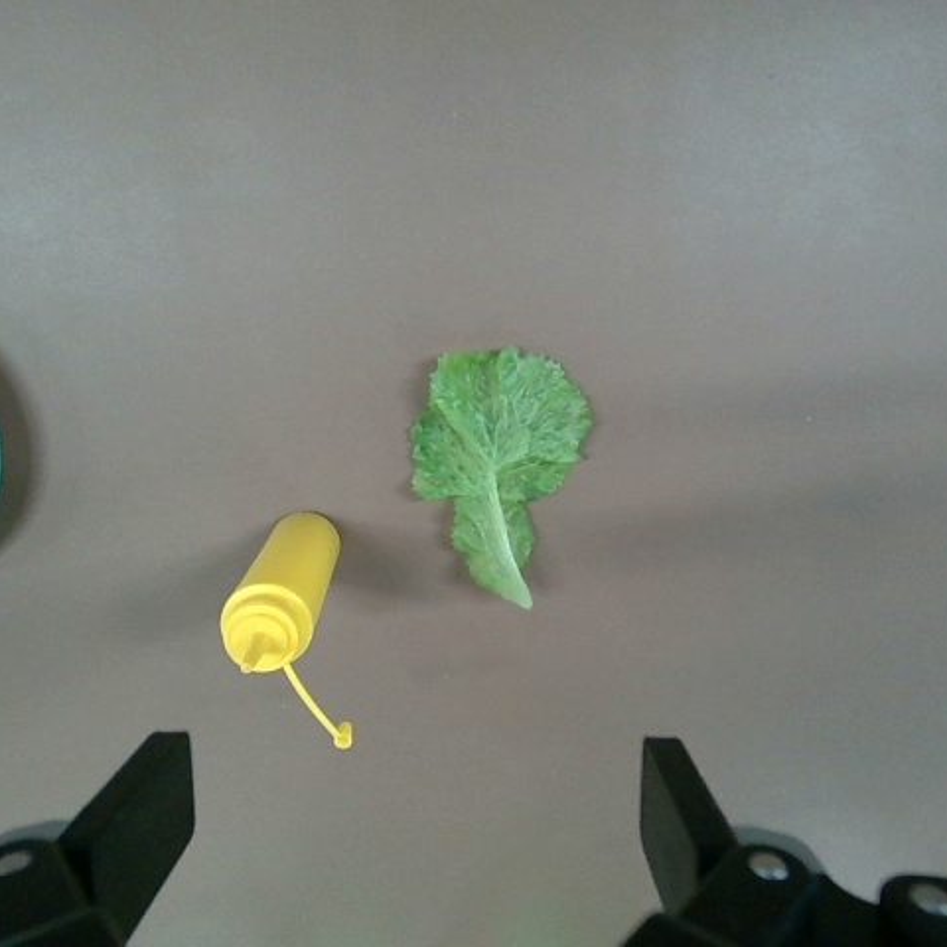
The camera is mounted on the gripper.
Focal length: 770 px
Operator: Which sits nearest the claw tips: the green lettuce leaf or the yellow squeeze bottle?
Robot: The yellow squeeze bottle is the nearer one.
